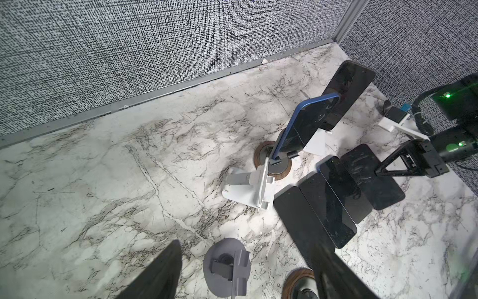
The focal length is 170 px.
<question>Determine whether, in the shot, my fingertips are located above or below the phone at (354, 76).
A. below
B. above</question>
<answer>A. below</answer>
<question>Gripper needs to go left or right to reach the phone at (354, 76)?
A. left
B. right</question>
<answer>B. right</answer>
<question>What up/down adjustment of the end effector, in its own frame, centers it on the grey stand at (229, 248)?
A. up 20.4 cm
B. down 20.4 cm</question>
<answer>B. down 20.4 cm</answer>
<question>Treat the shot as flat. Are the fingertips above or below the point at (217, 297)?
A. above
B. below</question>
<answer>A. above</answer>
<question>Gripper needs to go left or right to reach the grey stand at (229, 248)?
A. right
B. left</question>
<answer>B. left</answer>
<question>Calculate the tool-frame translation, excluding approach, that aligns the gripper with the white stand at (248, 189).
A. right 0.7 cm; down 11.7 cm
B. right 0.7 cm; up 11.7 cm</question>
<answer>A. right 0.7 cm; down 11.7 cm</answer>
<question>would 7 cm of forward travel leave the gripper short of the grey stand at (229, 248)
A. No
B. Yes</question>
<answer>B. Yes</answer>
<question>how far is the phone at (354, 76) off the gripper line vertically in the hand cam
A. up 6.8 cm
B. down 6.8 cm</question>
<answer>A. up 6.8 cm</answer>
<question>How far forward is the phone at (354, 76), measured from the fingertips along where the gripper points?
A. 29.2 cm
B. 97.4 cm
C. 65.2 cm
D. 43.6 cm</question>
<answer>A. 29.2 cm</answer>
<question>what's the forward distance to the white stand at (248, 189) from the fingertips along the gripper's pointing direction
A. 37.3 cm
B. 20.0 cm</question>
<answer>B. 20.0 cm</answer>
